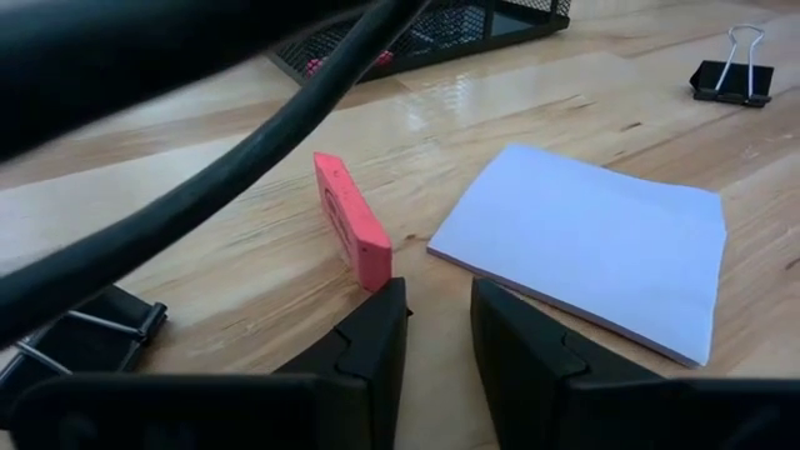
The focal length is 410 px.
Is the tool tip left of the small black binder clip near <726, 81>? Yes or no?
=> yes
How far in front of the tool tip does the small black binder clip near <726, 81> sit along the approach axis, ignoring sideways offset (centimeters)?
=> 9.5 centimeters
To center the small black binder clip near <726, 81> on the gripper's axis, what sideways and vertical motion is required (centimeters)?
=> right 13.4 centimeters, then up 5.6 centimeters
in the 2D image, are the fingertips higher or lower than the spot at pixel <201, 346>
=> higher
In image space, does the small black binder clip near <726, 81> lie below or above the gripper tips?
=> above
